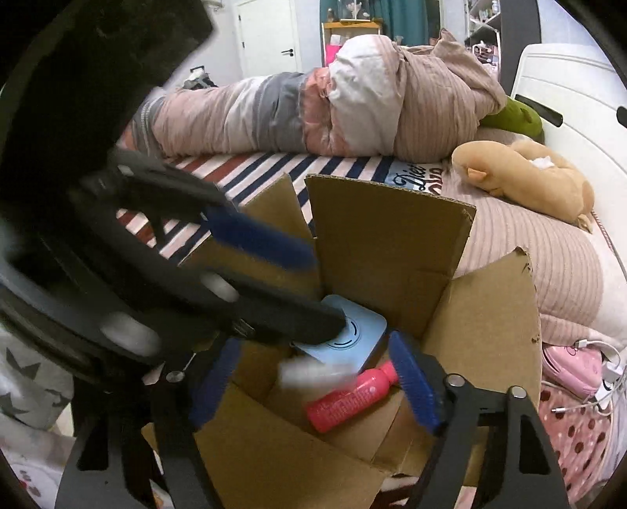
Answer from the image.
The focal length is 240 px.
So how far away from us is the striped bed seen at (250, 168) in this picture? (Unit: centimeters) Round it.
61 centimeters

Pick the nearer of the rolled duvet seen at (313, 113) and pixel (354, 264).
Pixel (354, 264)

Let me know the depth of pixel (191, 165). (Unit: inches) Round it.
27 inches

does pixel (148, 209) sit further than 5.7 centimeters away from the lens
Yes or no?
Yes

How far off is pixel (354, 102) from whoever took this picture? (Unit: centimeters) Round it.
45 centimeters

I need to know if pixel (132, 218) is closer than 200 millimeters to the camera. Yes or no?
No

